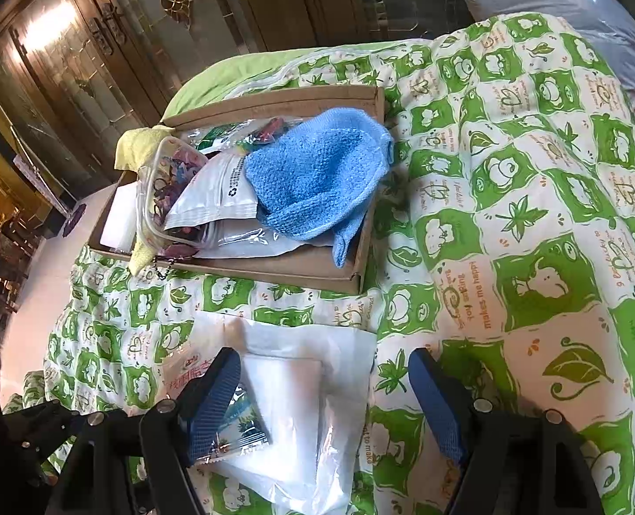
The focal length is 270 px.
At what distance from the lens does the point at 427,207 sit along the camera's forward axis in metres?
0.161

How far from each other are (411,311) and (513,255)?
70 mm

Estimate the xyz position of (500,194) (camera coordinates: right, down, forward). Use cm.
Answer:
(9.9, -3.7, 12.0)

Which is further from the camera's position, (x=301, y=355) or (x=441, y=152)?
(x=441, y=152)

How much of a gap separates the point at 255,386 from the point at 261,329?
0.138ft

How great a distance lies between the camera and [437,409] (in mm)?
73

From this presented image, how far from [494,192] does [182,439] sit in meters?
0.178

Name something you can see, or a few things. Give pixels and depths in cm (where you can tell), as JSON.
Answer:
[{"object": "quilt", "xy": [525, 211], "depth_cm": 10.1}, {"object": "cardboard tray", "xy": [283, 268]}]

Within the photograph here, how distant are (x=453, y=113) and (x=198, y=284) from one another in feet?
0.886

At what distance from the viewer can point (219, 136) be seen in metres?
0.248

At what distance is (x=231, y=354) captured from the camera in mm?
102

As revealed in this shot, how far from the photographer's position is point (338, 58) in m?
0.263

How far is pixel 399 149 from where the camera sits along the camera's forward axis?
0.231 meters

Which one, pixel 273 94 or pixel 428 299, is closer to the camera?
pixel 428 299

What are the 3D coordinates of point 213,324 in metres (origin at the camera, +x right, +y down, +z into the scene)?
(-0.076, 0.047, 0.182)

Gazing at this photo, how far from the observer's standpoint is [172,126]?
0.309 meters

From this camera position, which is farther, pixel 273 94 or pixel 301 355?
pixel 273 94

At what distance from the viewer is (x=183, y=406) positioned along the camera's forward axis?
68 mm
